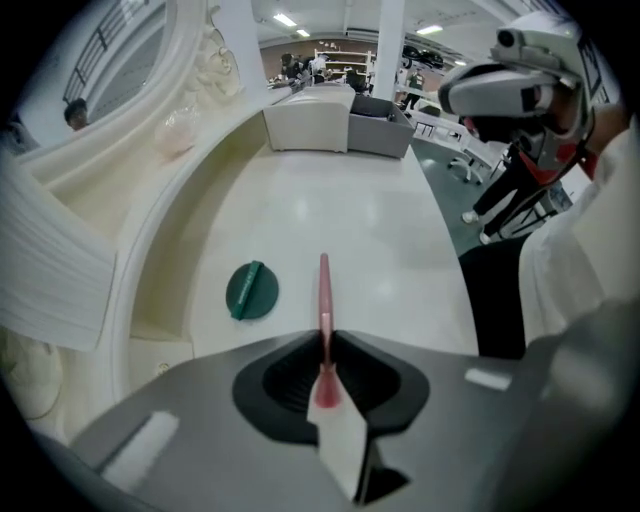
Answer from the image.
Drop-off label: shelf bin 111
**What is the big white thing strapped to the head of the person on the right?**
It looks like a white headset, similar to a virtual reality headset.

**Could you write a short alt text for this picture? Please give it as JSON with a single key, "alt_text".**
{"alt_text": "Fisheye view from a gripper holding a slim pink object over a white vanity table, with a round green item nearby and a room with people in the background."}

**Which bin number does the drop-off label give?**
Bin 111

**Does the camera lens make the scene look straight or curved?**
Curved, like a fisheye lens

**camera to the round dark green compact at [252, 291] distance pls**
13.5 centimeters

